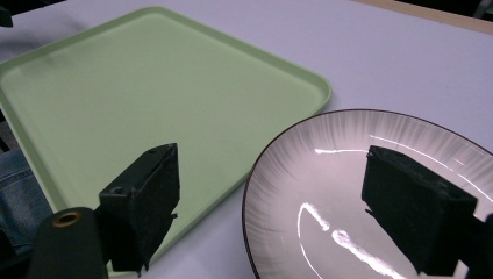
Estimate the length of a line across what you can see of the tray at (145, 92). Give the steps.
Physical size ≈ 27.9 cm
Edge pixels: (44, 193), (220, 33)
Size in the image = √((220 - 44)² + (193 - 33)²) = 238 px
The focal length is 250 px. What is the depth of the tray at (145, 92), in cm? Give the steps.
Depth = focal length × physical size / size in the image = 250 × 27.9 / 238 = 29.3 cm
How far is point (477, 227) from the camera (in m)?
0.063
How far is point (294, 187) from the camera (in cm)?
19.6
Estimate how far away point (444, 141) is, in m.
0.192
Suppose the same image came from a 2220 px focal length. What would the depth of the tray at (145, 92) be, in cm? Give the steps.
Depth = focal length × physical size / size in the image = 2220 × 27.9 / 238 = 260.2 cm
